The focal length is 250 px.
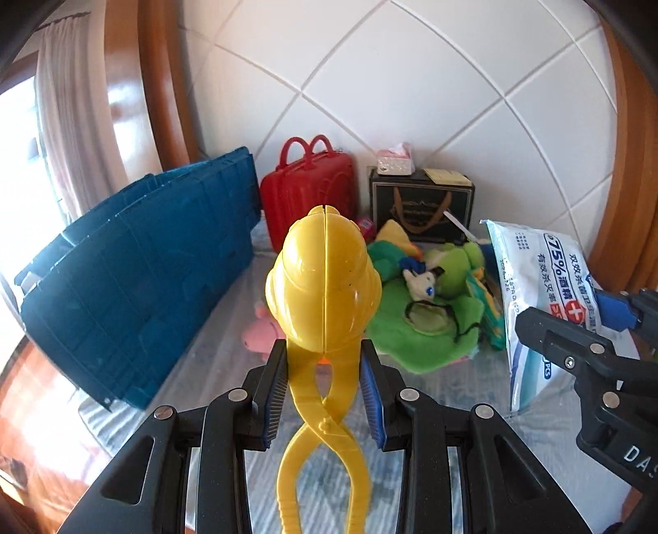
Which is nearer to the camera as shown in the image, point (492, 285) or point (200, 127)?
point (492, 285)

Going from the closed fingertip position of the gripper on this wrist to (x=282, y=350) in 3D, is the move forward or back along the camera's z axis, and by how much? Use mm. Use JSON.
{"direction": "back", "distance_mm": 23}

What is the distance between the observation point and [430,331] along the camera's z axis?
0.34 metres

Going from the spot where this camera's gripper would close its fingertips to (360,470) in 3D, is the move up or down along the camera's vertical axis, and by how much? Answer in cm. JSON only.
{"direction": "down", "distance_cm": 6.3}

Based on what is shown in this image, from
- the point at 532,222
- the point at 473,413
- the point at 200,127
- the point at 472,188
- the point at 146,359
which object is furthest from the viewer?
the point at 200,127

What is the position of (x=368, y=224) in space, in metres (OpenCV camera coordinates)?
(0.115, -0.147, 0.642)

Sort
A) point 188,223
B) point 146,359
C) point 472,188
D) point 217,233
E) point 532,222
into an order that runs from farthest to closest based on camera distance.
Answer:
point 532,222
point 472,188
point 217,233
point 188,223
point 146,359

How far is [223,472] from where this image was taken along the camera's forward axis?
46mm

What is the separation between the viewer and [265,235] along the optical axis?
30.15 inches

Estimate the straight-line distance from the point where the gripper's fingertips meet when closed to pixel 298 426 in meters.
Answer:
0.25

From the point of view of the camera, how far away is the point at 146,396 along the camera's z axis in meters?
0.31

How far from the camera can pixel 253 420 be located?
69 mm

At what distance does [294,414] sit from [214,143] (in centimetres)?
90.6

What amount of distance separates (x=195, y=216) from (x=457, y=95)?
2.295 feet

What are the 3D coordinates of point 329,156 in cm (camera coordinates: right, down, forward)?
(1.2, -31.9, 59.5)

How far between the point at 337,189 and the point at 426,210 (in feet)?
0.74

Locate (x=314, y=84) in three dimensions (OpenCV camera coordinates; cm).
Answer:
(-2.9, -57.0, 57.1)

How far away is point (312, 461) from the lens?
0.27m

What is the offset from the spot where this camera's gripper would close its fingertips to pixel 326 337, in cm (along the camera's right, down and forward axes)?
(0.1, -1.2, -3.1)

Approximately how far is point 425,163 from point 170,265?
0.68 meters

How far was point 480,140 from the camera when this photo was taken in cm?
52.6

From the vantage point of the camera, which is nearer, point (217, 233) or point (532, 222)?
point (217, 233)

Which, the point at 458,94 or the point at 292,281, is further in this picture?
the point at 458,94

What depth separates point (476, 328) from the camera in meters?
0.30

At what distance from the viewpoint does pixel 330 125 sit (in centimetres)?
64.4

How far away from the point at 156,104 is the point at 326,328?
1.04 m

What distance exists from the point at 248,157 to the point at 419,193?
0.42 meters
